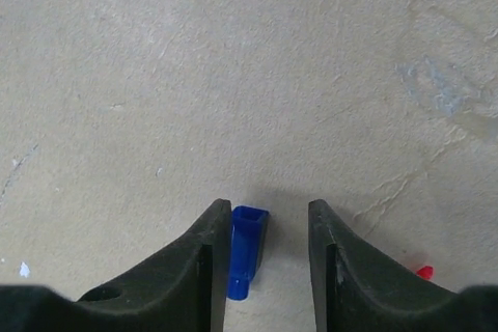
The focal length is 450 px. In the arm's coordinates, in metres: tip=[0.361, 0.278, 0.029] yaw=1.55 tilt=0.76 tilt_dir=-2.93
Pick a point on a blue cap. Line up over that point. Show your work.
Blue cap: pixel (248, 217)
Where the gripper would land: (278, 199)
Gap right in the image ≈ -0.010 m
Gap up in the image ≈ -0.007 m
Image right, in the arm's axes = (cos(yaw), sin(yaw)) = (cos(1.55), sin(1.55)) = (0.021, 1.000)
Image up, in the arm's axes = (-sin(yaw), cos(yaw)) = (-1.000, 0.021)
Move = gap right * image right + gap up * image up = -0.010 * (0.021, 1.000) + (-0.007) * (-1.000, 0.021) = (0.007, -0.010) m
Goal = tip + move = (0.361, 0.278) + (0.007, -0.010) = (0.368, 0.268) m
Length of the move = sqrt(0.007^2 + (-0.010)^2) = 0.012 m
Already lined up (within 0.02 m)? 0.012 < 0.02, so yes
